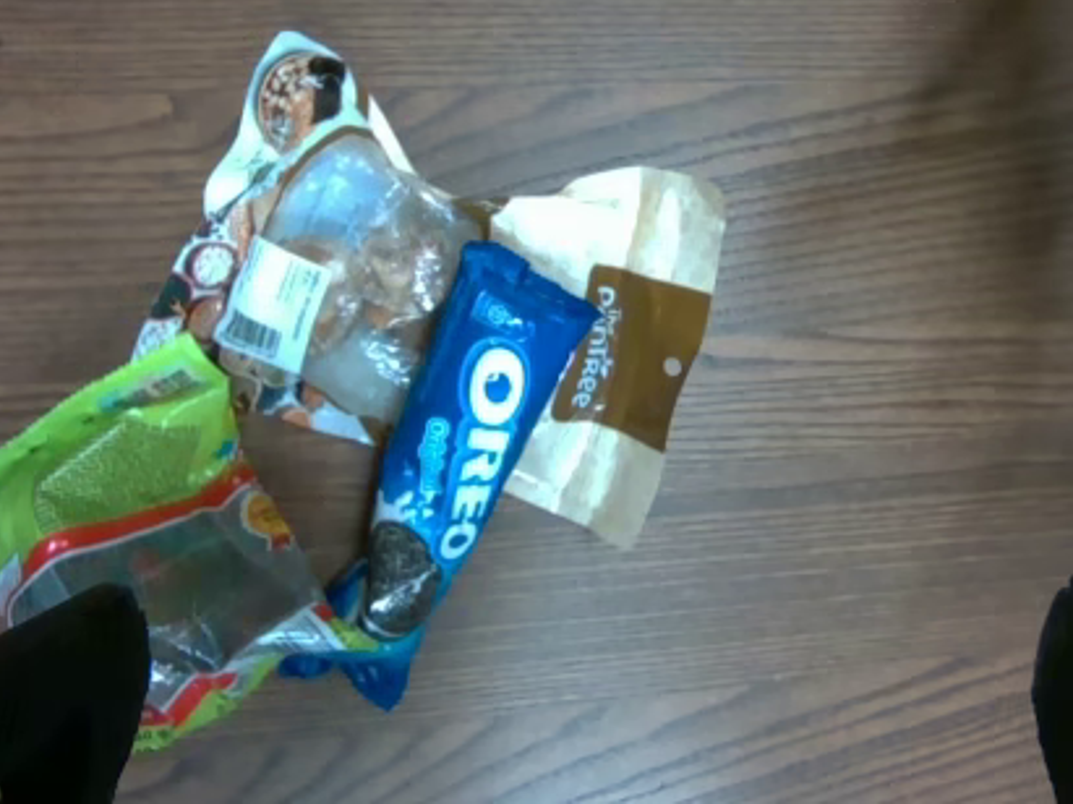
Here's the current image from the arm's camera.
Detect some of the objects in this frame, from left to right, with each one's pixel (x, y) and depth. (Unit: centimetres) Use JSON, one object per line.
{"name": "blue Oreo cookie package", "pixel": [505, 338], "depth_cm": 31.8}
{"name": "brown paper snack packet", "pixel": [640, 244], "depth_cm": 34.2}

